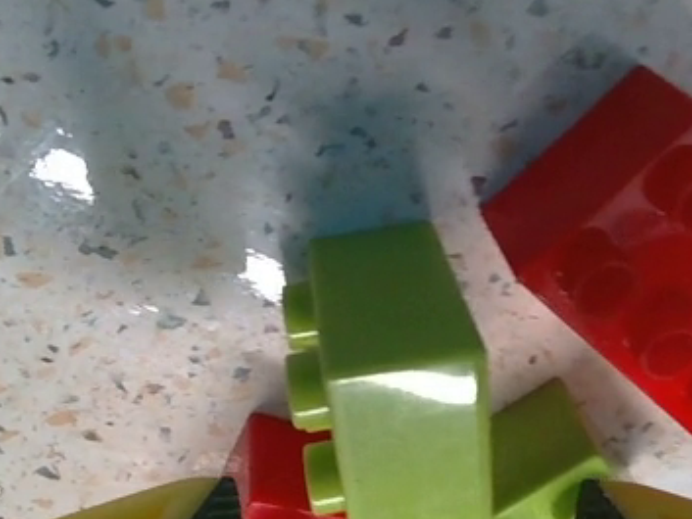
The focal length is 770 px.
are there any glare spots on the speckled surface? yes, there are a few bright white reflections on the left side.
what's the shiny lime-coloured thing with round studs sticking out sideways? it's a green plastic toy brick lying on its side.
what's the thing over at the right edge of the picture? a red toy brick
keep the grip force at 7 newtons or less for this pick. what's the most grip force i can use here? you can use up to 7 newtons.
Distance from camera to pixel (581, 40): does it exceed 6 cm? Yes.
